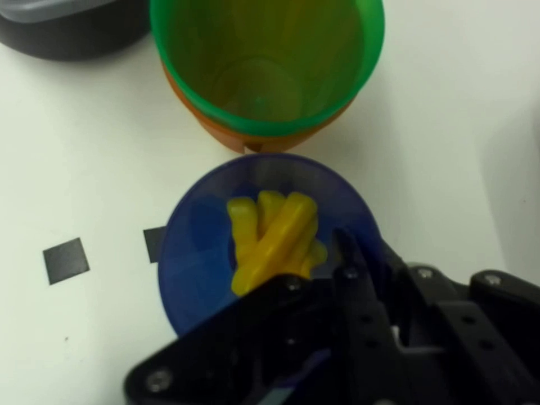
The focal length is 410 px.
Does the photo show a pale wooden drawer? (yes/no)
no
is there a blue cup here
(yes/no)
yes
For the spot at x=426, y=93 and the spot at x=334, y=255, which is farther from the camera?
The spot at x=426, y=93 is further.
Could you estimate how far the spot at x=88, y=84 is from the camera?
Roughly 22.4 cm from the viewpoint.
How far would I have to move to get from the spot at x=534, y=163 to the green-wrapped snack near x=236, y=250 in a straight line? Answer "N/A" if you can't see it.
N/A
